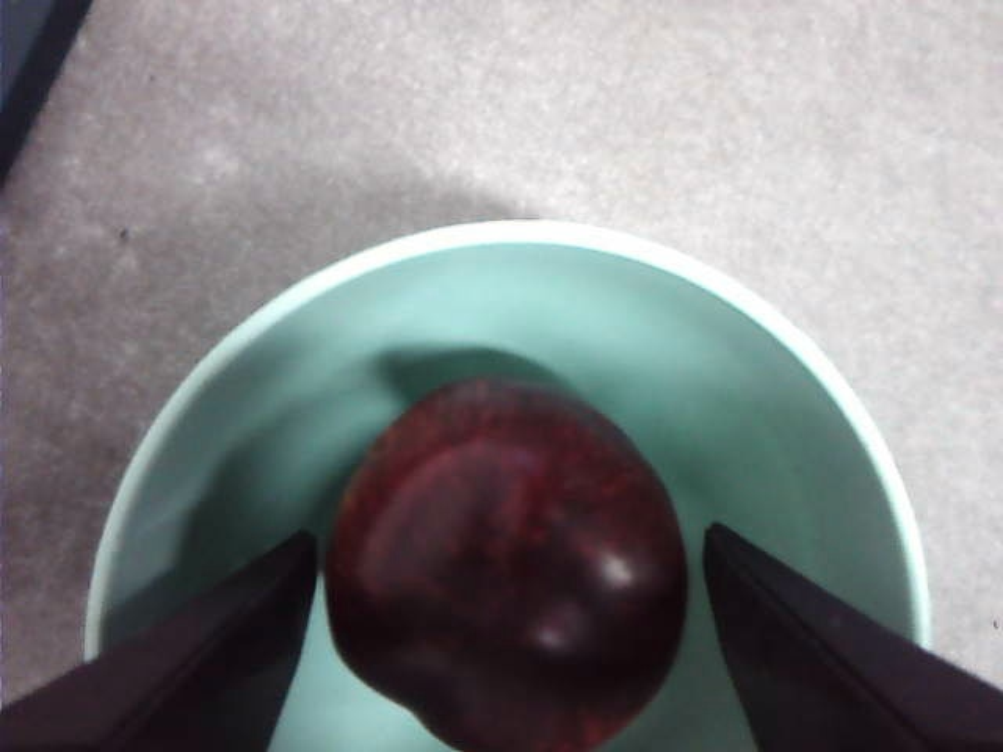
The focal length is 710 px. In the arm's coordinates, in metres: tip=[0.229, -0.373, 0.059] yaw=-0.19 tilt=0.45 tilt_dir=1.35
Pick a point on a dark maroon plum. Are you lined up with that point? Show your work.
Dark maroon plum: at (502, 571)
Spot straight below the gripper: (519, 547)
Error right in the image ≈ -0.003 m
Error up in the image ≈ 0.000 m
Image right, in the arm's axes = (cos(yaw), sin(yaw)) = (cos(-0.19), sin(-0.19)) = (0.982, -0.189)
Image up, in the arm's axes = (-sin(yaw), cos(yaw)) = (0.189, 0.982)
Move = error right · image right + error up · image up = -0.003 · (0.982, -0.189) + 0.000 · (0.189, 0.982) = (-0.003, 0.001) m
Target = tip + move = (0.229, -0.373) + (-0.003, 0.001) = (0.226, -0.372) m
Distance to move = √((-0.003)² + 0.001²) = 0.003 m
Lined up (within 0.02 m)? 0.003 < 0.02, so yes
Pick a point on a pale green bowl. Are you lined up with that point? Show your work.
Pale green bowl: at (517, 237)
Spot straight below the gripper: (519, 547)
Error right in the image ≈ -0.001 m
Error up in the image ≈ 0.048 m
Image right, in the arm's axes = (cos(yaw), sin(yaw)) = (cos(-0.19), sin(-0.19)) = (0.982, -0.189)
Image up, in the arm's axes = (-sin(yaw), cos(yaw)) = (0.189, 0.982)
Move = error right · image right + error up · image up = -0.001 · (0.982, -0.189) + 0.048 · (0.189, 0.982) = (0.008, 0.047) m
Target = tip + move = (0.229, -0.373) + (0.008, 0.047) = (0.237, -0.326) m
Distance to move = √(0.008² + 0.047²) = 0.048 m
Lined up (within 0.02 m)? 0.048 ≥ 0.02, so no
